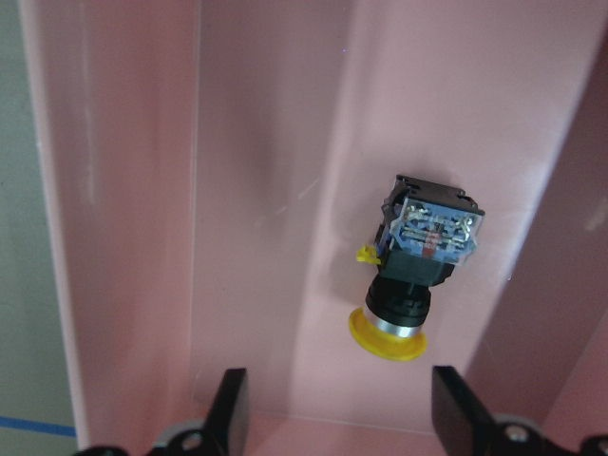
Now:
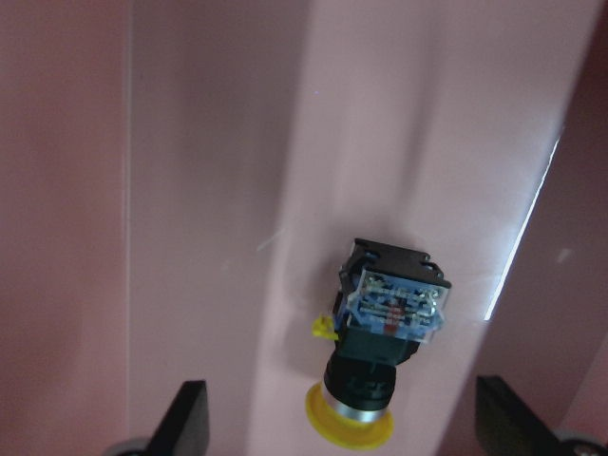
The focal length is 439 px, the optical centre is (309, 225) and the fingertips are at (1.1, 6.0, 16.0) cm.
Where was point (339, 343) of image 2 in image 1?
[382, 266]
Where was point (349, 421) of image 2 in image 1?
[388, 336]
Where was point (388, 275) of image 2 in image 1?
[428, 202]
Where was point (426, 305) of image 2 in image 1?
[461, 231]
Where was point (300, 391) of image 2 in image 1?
[343, 314]
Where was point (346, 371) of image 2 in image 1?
[387, 291]
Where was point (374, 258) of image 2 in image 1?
[415, 190]
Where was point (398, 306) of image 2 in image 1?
[436, 231]
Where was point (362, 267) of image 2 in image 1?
[404, 197]
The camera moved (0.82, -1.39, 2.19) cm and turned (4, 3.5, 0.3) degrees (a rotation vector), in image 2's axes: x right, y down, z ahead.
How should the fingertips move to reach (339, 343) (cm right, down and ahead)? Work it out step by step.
Match in image 1: (382, 266)
Lens distortion: small
Without the rotation = (382, 266) rotated by (-4, -3.5, -0.3) degrees = (355, 296)
Disparity in y = 296 - 343 = -47 px
Pixels from centre = 296 - 225 = 71 px
Depth = (focal length * move down - pixels from centre * move ahead) / disparity = (439 * (-1.39) - 71 * 2.19) / (-47) = (-610.21 - 155.49) / (-47) = -765.7 / (-47) = 16.3 cm
Right of the camera = (x - centre x) * depth / focal length = (339 - 309) * 16.3 / 439 = 1.1 cm
Down from the camera = (y - centre y) * depth / focal length = (343 - 225) * 16.3 / 439 = 4.4 cm
From the fingertips = (right, down, depth) - fingertips = (1.1, 4.4, 16.3) - (1.1, 6.0, 16.0) = (0.0, -1.6, 0.3) cm
Between the fingers? maybe
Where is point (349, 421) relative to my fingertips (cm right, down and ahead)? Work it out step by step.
Match in image 1: (388, 336)
Lens distortion: small
Without the rotation = (388, 336) rotated by (-4, -3.5, -0.3) degrees = (363, 368)
Disparity in y = 368 - 421 = -53 px
Pixels from centre = 368 - 225 = 143 px
Depth = (focal length * move down - pixels from centre * move ahead) / disparity = (439 * (-1.39) - 143 * 2.19) / (-53) = (-610.21 - 313.17) / (-53) = -923.38 / (-53) = 17.4 cm
Right of the camera = (x - centre x) * depth / focal length = (349 - 309) * 17.4 / 439 = 1.6 cm
Down from the camera = (y - centre y) * depth / focal length = (421 - 225) * 17.4 / 439 = 7.8 cm
From the fingertips = (right, down, depth) - fingertips = (1.6, 7.8, 17.4) - (1.1, 6.0, 16.0) = (0.5, 1.8, 1.4) cm
Between the fingers? no
